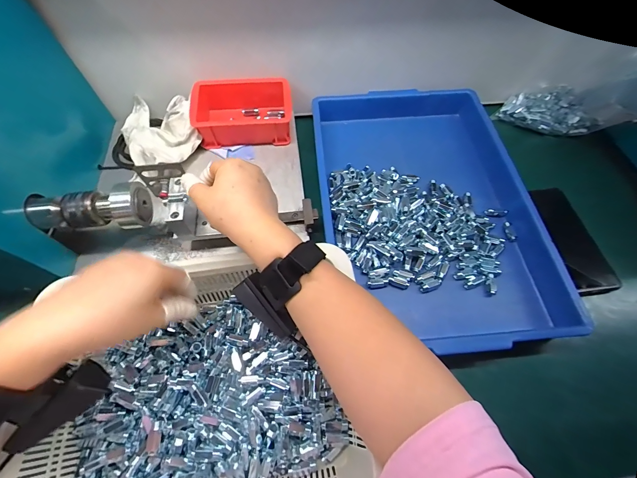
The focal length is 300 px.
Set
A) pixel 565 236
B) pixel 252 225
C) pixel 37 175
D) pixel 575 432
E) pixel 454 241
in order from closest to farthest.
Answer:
pixel 252 225
pixel 575 432
pixel 454 241
pixel 37 175
pixel 565 236

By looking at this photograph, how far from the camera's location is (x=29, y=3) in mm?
375

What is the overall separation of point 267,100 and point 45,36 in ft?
1.00

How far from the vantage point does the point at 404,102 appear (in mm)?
525

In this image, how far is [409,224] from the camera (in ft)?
1.41

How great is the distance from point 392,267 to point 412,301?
51mm

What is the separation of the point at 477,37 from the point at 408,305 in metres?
0.45

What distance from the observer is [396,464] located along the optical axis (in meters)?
0.21

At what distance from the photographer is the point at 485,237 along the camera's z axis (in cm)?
43.0

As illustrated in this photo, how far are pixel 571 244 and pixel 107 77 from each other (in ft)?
2.58

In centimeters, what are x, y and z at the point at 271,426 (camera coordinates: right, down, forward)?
(-4.8, 18.8, 30.1)

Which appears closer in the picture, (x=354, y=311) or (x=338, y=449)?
(x=354, y=311)

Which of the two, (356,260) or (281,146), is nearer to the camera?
(356,260)

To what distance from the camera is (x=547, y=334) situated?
0.33m

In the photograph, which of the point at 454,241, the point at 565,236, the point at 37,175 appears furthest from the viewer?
the point at 565,236

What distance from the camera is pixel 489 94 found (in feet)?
1.82

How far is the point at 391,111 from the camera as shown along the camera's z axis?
540mm

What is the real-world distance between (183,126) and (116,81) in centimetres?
12.8

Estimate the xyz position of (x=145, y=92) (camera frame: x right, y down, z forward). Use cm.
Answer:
(-28.3, -24.0, 48.9)

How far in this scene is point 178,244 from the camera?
0.40 meters

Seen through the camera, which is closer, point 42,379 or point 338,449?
point 42,379

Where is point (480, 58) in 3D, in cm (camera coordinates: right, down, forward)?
(27.3, -30.4, 50.4)

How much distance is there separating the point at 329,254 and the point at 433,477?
0.21m
